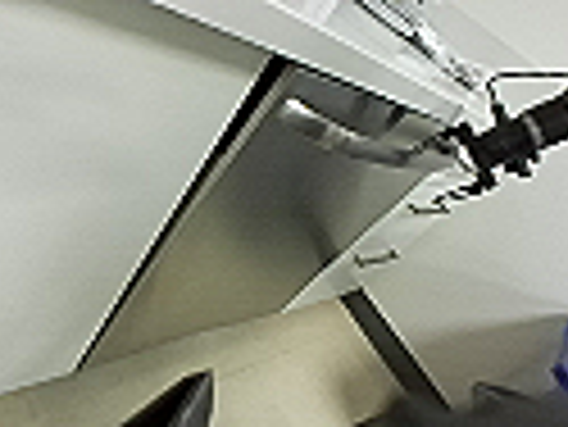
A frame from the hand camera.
Checking: how far is the surface at 506,165 from the surface at 261,392? Answer in millimetres. Format: JSON
Answer:
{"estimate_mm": 882}
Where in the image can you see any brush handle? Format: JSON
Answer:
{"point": null}
Would you say the surface at 252,347 or the surface at 70,329 is farther from the camera? Format: JSON
Answer:
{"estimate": "surface at 252,347"}
Depth comparison between the steel bar handle near 347,143 and the surface at 147,365: which is farther? Format: JSON
Answer:
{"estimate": "surface at 147,365"}
